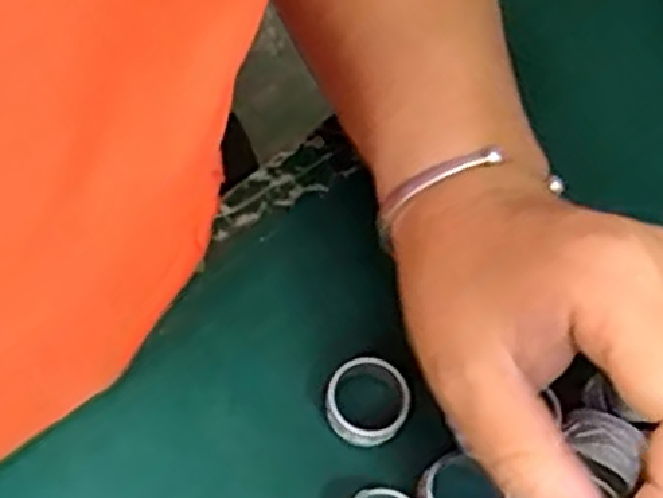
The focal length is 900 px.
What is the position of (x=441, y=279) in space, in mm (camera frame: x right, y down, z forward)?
(29, 8, 248)

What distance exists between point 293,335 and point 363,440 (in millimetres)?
50

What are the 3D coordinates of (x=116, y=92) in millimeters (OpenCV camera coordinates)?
(-48, -35, 195)

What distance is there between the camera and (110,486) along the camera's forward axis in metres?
0.30

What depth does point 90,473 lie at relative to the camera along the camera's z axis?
298 millimetres

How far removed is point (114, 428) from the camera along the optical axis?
305 millimetres

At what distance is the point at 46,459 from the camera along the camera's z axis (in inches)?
11.72

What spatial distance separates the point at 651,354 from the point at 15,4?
0.15 m

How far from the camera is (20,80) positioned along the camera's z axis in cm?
17.4

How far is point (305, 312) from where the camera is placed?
34.0cm

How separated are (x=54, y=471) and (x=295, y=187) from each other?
14.2 centimetres

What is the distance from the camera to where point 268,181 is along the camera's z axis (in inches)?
14.12

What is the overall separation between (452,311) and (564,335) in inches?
1.13

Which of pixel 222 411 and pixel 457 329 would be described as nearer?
pixel 457 329

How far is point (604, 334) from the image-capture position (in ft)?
0.71

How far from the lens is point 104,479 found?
0.30 m

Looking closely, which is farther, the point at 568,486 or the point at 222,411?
the point at 222,411

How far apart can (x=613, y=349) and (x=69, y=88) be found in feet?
0.44

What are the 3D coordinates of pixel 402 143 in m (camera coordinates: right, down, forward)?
(0.021, -0.032, 0.282)

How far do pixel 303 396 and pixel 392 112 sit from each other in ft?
0.35
